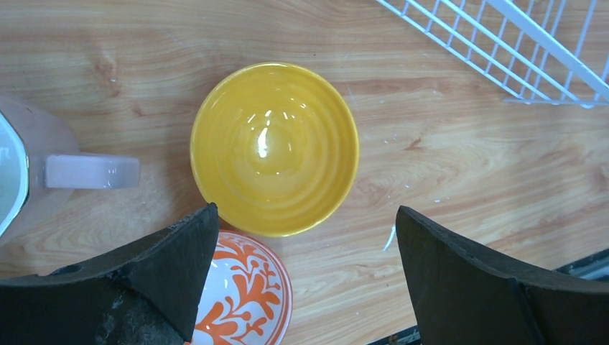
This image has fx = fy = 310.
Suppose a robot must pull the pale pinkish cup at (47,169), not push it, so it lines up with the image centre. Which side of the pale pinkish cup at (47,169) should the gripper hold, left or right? Right.
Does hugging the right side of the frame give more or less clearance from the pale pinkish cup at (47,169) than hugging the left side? More.
